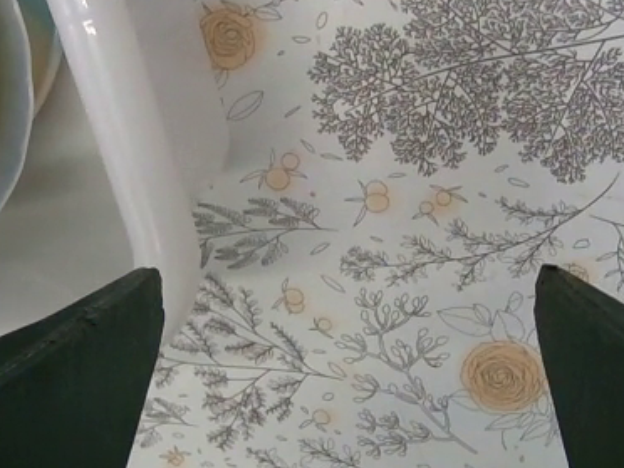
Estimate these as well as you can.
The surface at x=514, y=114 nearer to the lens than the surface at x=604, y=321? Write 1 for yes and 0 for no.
0

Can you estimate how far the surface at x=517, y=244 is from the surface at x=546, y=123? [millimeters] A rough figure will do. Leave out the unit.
55

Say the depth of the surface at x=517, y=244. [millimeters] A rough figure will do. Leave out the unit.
288

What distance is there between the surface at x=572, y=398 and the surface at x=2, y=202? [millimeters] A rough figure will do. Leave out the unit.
251

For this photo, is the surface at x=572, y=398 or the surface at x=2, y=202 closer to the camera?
surface at x=572, y=398

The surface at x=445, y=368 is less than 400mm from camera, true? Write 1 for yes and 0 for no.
1

